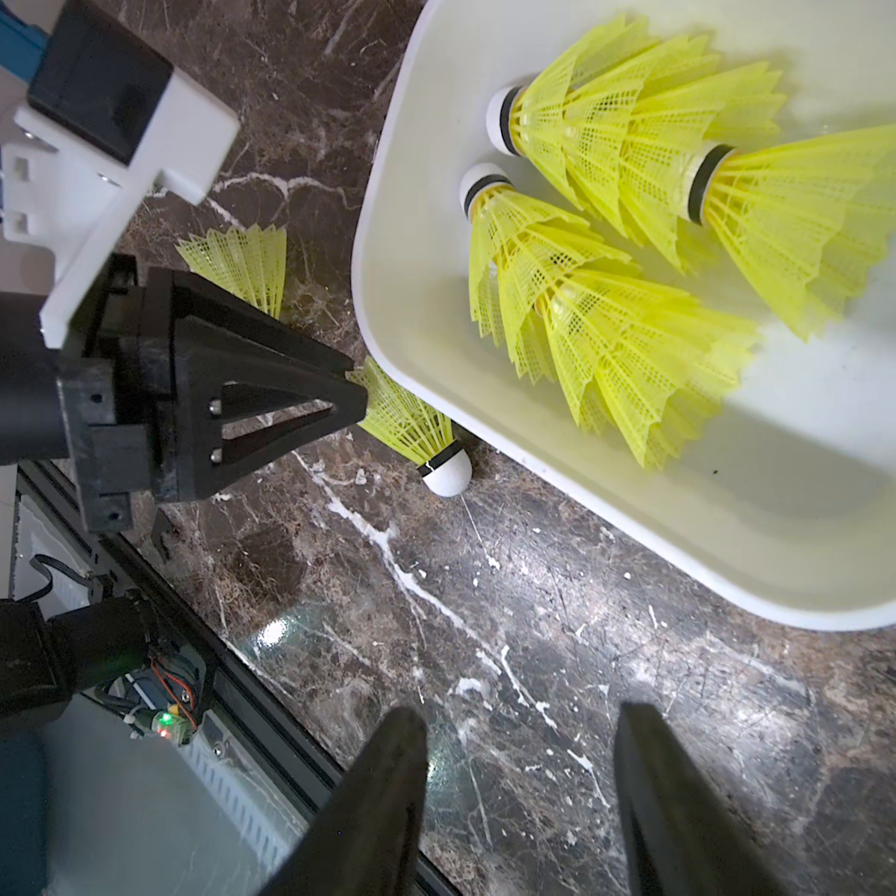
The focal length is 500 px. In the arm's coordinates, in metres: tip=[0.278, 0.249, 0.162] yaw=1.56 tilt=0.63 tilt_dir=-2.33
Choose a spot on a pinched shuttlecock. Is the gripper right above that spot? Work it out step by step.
Pinched shuttlecock: pixel (401, 421)
Spot straight below the gripper: (683, 549)
Gap right in the picture ≈ -0.132 m
Gap up in the picture ≈ 0.054 m
Picture right, in the arm's axes = (cos(yaw), sin(yaw)) = (cos(1.56), sin(1.56)) = (0.011, 1.000)
Picture up, in the arm's axes = (-sin(yaw), cos(yaw)) = (-1.000, 0.011)
Move = gap right × picture right + gap up × picture up = -0.132 × (0.011, 1.000) + 0.054 × (-1.000, 0.011) = (-0.055, -0.131) m
New position = tip + move = (0.278, 0.249) + (-0.055, -0.131) = (0.223, 0.118) m
Length of the move = √((-0.055)² + (-0.131)²) = 0.142 m
Lined up (within 0.02 m)? 0.142 ≥ 0.02, so no
